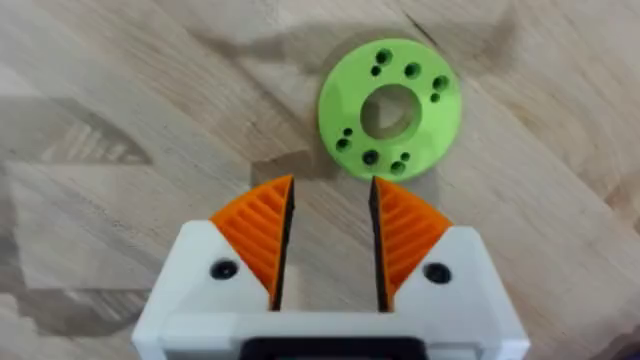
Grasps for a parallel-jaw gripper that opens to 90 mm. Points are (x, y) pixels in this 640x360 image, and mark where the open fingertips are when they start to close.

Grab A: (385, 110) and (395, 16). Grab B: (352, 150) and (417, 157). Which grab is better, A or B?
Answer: A

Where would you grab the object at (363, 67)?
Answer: [[381, 108], [476, 106]]

